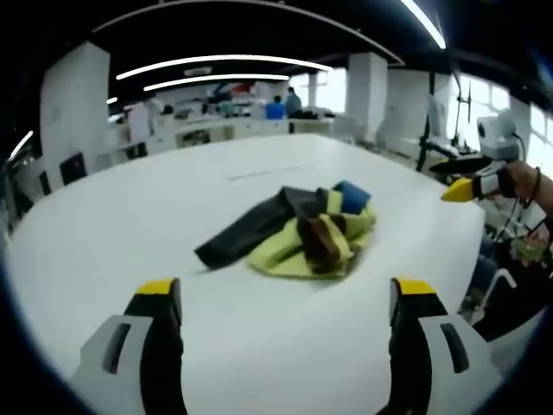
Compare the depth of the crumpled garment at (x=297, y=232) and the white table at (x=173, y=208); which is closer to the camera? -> The crumpled garment
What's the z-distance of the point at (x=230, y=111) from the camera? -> 497.8cm
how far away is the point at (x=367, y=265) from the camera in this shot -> 23.6cm
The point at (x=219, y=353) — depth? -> 12.9cm
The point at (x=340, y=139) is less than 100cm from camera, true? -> No
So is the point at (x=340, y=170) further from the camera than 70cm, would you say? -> No
